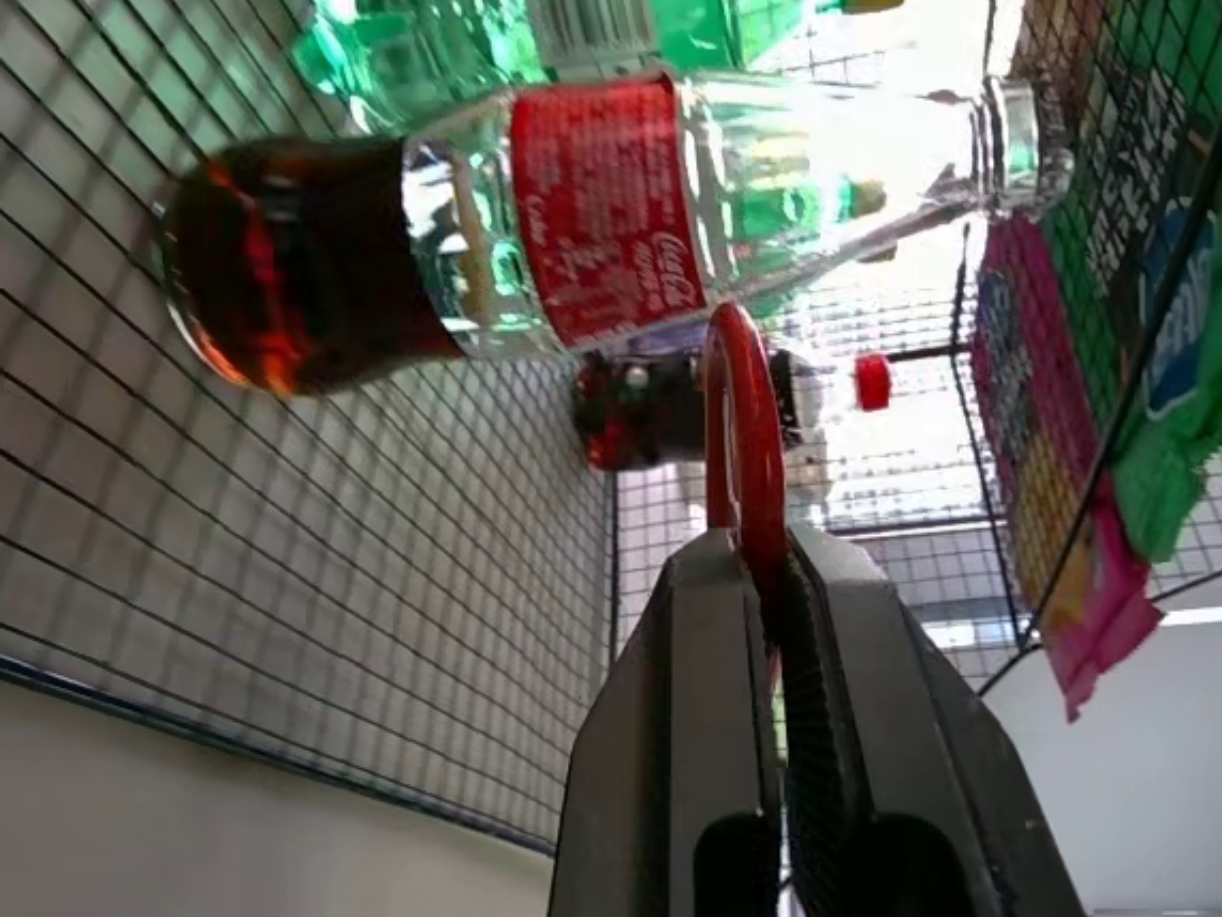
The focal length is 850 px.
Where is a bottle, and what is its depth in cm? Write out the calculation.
Position in the image: (558, 216)
Edge pixels: (167, 282), (1057, 137)
Span in the image = sqrt((1057 - 167)^2 + (282 - 137)^2) = 902 px
True span ≈ 17.1 cm
Distance from the camera = focal length * true span / span in the image = 850 * 17.1 / 902 = 16.1 cm
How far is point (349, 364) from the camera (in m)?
0.176
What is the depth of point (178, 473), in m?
0.168
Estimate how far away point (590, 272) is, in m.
0.156
